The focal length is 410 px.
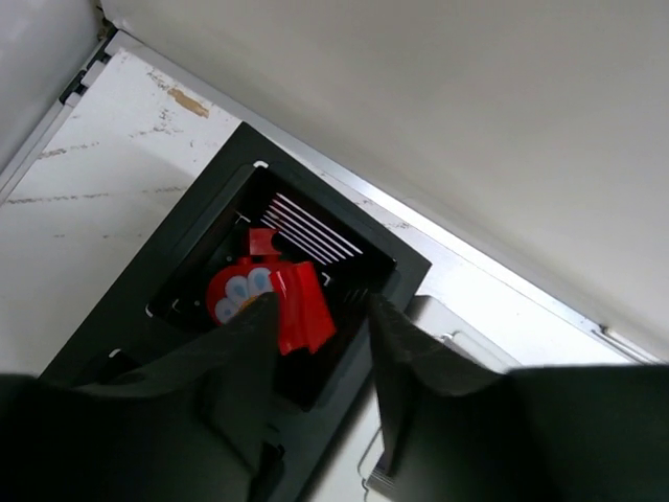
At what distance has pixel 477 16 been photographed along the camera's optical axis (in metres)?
0.170

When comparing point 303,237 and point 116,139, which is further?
point 116,139

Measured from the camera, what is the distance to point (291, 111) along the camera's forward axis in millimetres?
304

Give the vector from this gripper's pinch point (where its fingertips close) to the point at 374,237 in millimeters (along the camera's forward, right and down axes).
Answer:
(35, 23, -25)

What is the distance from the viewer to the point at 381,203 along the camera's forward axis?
1.106ft

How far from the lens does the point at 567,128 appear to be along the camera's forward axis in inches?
8.02

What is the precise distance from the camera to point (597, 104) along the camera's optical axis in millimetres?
183

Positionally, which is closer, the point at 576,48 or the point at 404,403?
the point at 404,403

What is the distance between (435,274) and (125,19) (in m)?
0.299

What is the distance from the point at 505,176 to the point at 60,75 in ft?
1.054

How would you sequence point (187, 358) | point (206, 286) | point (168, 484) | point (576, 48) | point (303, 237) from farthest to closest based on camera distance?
point (206, 286) > point (303, 237) > point (576, 48) > point (187, 358) > point (168, 484)

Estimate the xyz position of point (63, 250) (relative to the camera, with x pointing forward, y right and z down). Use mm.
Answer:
(259, -176, -4)

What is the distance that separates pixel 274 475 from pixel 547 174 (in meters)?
0.219

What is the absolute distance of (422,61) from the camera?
0.207 meters

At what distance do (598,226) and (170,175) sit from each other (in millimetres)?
291

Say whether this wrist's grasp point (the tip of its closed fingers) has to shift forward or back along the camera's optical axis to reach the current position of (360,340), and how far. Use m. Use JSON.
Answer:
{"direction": "forward", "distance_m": 0.028}

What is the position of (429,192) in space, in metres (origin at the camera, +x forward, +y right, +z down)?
(0.329, 0.074, -0.051)

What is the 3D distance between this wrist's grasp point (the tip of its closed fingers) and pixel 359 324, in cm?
3.8

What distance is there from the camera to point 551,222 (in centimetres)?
29.1

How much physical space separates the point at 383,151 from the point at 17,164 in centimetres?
24.7

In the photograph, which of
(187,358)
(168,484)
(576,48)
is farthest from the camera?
(576,48)

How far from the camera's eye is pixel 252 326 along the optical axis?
0.107m

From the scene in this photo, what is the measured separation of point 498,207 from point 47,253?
31.0cm

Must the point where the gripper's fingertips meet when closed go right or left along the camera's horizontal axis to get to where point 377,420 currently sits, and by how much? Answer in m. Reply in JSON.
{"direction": "right", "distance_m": 0.023}

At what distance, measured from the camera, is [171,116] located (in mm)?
289

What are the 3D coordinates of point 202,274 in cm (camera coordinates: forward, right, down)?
(25.9, -8.6, 1.1)

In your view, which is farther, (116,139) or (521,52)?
(116,139)
